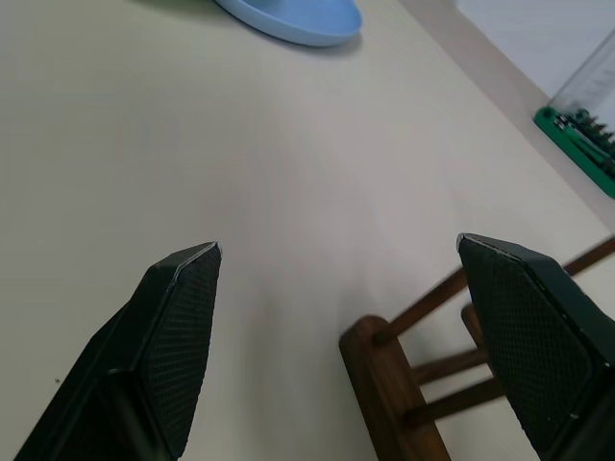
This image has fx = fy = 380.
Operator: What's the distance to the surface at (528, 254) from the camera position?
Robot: 77 mm.
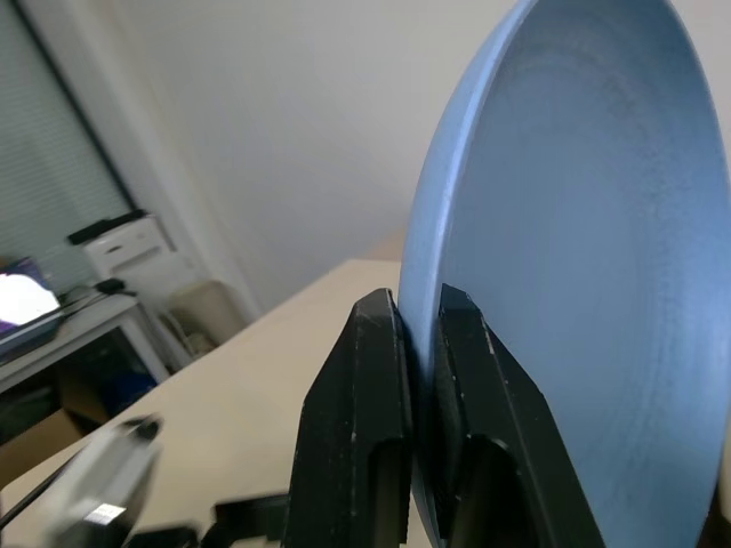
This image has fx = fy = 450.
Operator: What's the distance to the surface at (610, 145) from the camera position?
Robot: 154 mm.
